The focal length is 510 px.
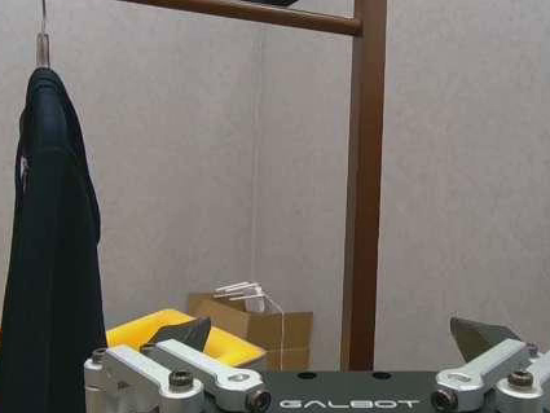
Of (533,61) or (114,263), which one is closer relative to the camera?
(533,61)

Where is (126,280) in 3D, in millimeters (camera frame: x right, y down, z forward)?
(-419, 210, 1465)

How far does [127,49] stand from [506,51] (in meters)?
1.056

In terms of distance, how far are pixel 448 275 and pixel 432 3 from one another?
1.940 ft

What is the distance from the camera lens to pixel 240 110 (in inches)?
60.37

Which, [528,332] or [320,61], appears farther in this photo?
[320,61]

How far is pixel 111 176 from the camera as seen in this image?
4.888 ft

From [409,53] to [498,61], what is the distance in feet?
0.754

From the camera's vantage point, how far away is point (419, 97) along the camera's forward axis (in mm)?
1110

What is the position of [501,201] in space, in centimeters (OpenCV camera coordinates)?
(43.2, -1.0, 94.1)

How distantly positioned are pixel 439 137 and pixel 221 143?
691 millimetres

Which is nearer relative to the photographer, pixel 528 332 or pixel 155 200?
pixel 528 332

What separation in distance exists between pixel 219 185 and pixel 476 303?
814 millimetres

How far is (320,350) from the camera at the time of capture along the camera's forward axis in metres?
1.319

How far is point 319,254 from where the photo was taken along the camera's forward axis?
132.3 cm

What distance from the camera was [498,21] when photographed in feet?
3.155

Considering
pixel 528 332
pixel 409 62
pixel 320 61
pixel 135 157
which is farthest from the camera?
pixel 135 157

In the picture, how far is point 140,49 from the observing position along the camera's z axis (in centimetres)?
153.1

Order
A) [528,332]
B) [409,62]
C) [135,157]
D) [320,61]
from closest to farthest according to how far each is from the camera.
[528,332] < [409,62] < [320,61] < [135,157]

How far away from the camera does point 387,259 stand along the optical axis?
1147 mm

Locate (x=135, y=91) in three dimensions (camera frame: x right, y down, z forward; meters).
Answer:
(-0.410, -0.340, 1.528)

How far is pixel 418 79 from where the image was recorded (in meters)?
1.113

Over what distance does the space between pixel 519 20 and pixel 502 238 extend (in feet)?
1.362
